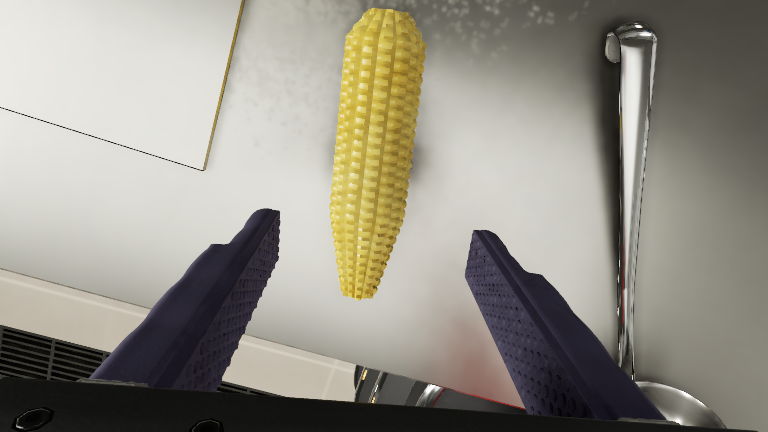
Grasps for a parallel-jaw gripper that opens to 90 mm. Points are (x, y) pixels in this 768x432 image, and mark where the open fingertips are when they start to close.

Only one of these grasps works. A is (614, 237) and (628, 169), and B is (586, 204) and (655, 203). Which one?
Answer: B

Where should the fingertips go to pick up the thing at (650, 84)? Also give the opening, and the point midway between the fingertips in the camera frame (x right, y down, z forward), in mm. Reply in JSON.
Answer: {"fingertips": [[597, 228], [648, 218]], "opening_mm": 36, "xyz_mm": [163, 5, 312]}

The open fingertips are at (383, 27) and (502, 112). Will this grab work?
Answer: No

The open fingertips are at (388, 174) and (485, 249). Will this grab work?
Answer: No

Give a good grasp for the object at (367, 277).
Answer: [[316, 156], [426, 168]]

